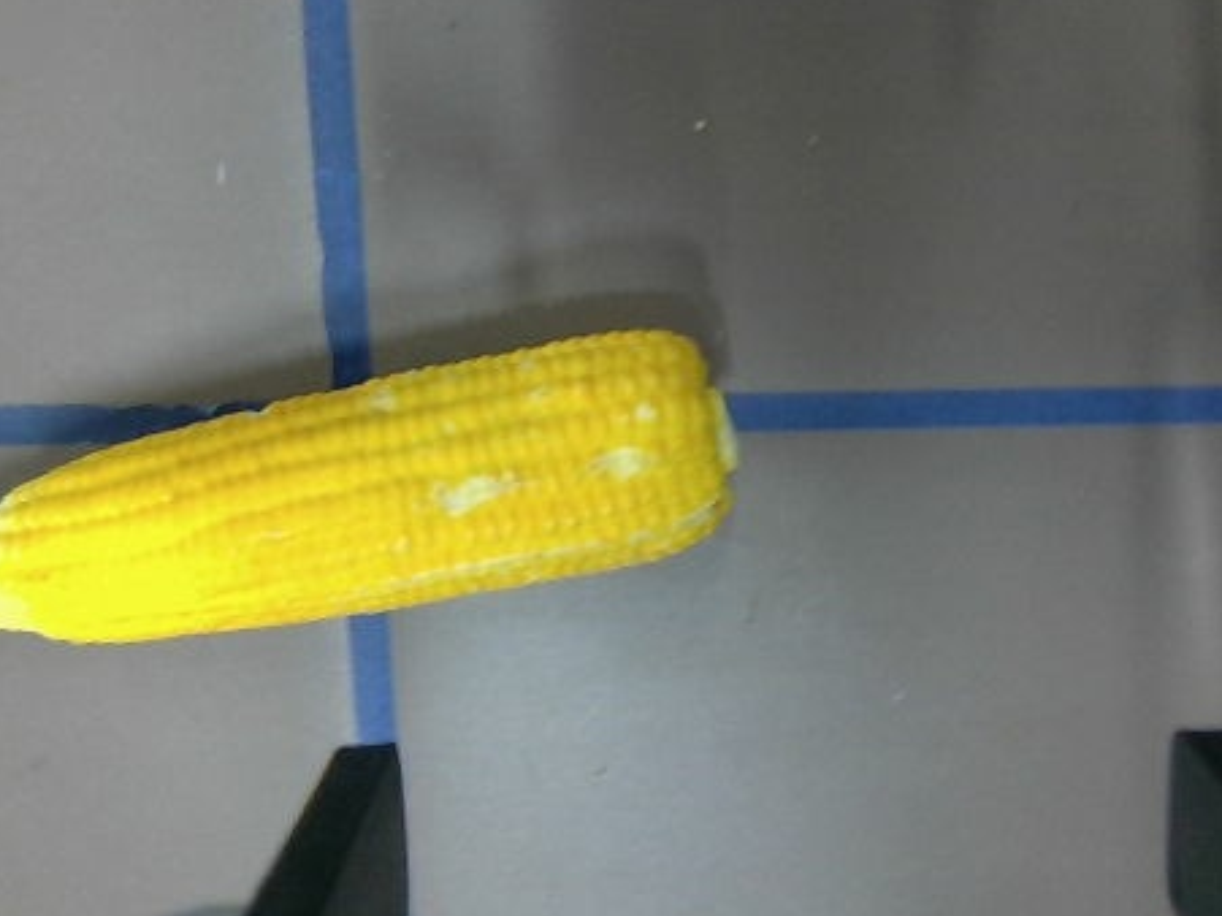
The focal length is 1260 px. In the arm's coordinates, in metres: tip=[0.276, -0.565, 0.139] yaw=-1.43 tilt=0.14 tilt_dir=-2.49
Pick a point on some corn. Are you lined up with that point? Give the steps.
Corn: pixel (578, 456)
Where the gripper would land: (708, 476)
Offset right in the image: about -0.026 m
Offset up in the image: about 0.006 m
Image right, in the arm's axes = (cos(yaw), sin(yaw)) = (cos(-1.43), sin(-1.43)) = (0.140, -0.990)
Image up, in the arm's axes = (-sin(yaw), cos(yaw)) = (0.990, 0.140)
Move = offset right * image right + offset up * image up = -0.026 * (0.140, -0.990) + 0.006 * (0.990, 0.140) = (0.002, 0.027) m
New position = tip + move = (0.276, -0.565) + (0.002, 0.027) = (0.278, -0.538) m
Length of the move = sqrt(0.002^2 + 0.027^2) = 0.027 m
Lined up (within 0.02 m)? 0.027 >= 0.02, so no
